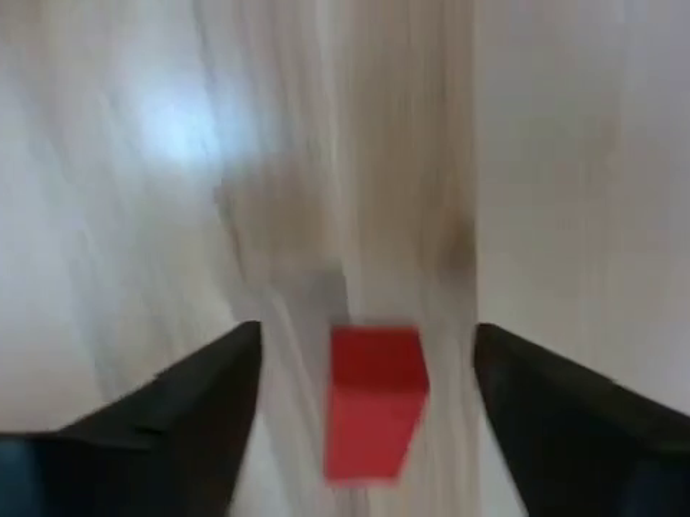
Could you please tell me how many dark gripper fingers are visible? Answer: There are two dark gripper fingers visible.
Tell me which of pixel (436, 239) and pixel (130, 124) sits nearer to the lens. Answer: Should be pixel (130, 124).
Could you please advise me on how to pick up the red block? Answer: Please centre the gripper over the block, lower it carefully and close it gently on opposite sides.
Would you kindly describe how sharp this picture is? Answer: Rather blurry, with soft edges.
